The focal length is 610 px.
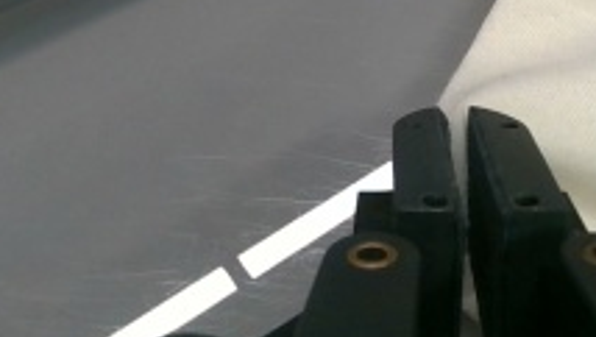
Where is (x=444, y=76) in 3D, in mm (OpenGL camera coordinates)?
(34, 21, -135)

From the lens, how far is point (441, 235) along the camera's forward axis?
7.3cm

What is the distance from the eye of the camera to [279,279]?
0.381 feet

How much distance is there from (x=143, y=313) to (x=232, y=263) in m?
0.02

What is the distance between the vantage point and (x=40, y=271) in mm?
117

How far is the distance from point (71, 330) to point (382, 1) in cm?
9.5

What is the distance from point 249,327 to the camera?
0.370 ft

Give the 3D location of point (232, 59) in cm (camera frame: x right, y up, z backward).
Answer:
(-1.4, 2.4, -13.6)

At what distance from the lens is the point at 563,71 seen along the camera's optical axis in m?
0.10

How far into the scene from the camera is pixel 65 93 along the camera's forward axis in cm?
13.2

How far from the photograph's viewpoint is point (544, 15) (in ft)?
0.38

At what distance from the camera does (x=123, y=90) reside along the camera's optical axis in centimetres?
13.3

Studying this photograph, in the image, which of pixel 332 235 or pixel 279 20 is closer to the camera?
pixel 332 235

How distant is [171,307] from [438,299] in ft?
0.19

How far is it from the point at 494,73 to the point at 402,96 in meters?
0.03

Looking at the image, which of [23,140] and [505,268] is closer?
[505,268]

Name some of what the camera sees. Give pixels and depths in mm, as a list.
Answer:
- metal tray (84, 137): 128 mm

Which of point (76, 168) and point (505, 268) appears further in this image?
point (76, 168)
